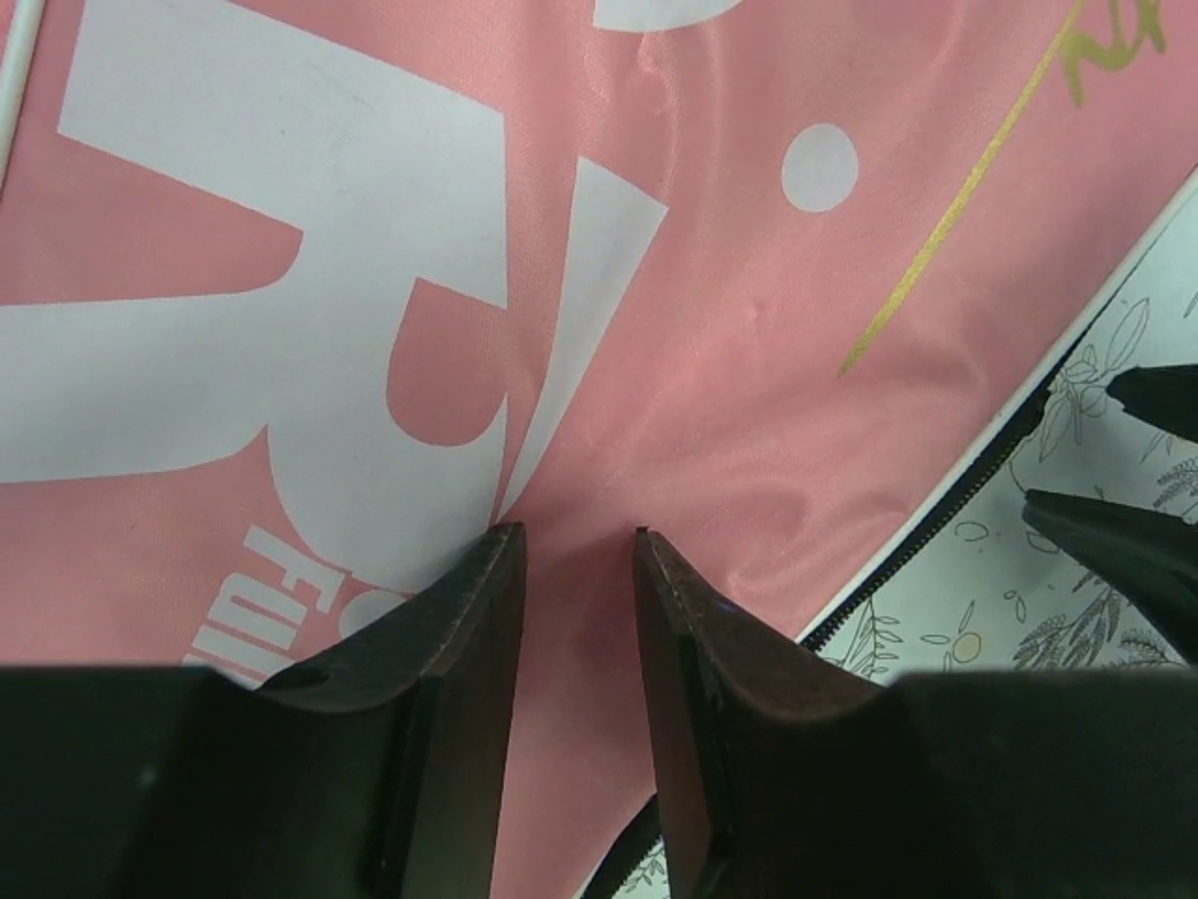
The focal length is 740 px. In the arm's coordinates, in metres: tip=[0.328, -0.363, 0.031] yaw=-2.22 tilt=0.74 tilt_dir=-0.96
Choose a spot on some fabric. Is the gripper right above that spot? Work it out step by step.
Fabric: at (371, 280)
Going straight down, the gripper lands at: (577, 545)
Offset right in the picture ≈ -0.038 m
Offset up in the picture ≈ 0.052 m
Picture right, in the arm's axes = (cos(yaw), sin(yaw)) = (cos(-2.22), sin(-2.22)) = (-0.605, -0.797)
Picture up, in the arm's axes = (-sin(yaw), cos(yaw)) = (0.797, -0.605)
Move = offset right * picture right + offset up * picture up = -0.038 * (-0.605, -0.797) + 0.052 * (0.797, -0.605) = (0.064, -0.001) m
Goal = tip + move = (0.328, -0.363) + (0.064, -0.001) = (0.392, -0.364) m
Length of the move = sqrt(0.064^2 + (-0.001)^2) = 0.064 m
Lined up (within 0.02 m)? 0.064 >= 0.02, so no
